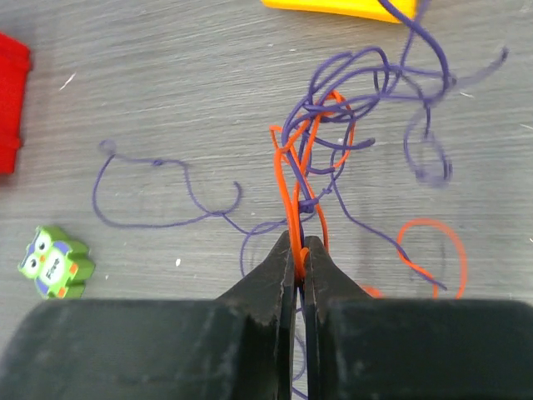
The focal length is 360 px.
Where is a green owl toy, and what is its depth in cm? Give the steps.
Position in the image: (57, 264)
Endpoints: (41, 295), (70, 239)
Size in the image = √((70 - 41)² + (295 - 239)²) = 63 px
Physical size ≈ 5.7 cm
Distance = focal length · physical size / size in the image = 360 · 5.7 / 63 = 32.6 cm
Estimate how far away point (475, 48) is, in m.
0.257
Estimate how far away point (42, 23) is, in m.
0.405
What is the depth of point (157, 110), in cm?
33.9
